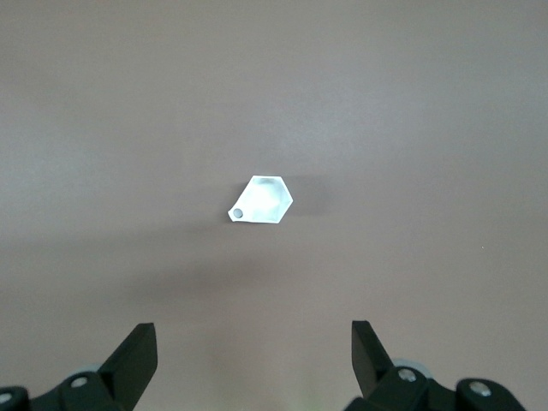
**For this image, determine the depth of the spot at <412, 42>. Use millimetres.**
593mm

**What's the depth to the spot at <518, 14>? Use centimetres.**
58.5cm

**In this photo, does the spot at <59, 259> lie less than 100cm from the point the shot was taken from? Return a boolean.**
true

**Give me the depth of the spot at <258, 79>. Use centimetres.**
60.5cm

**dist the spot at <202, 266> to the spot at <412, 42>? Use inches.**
22.6in

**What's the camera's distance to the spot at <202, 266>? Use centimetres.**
65.3cm

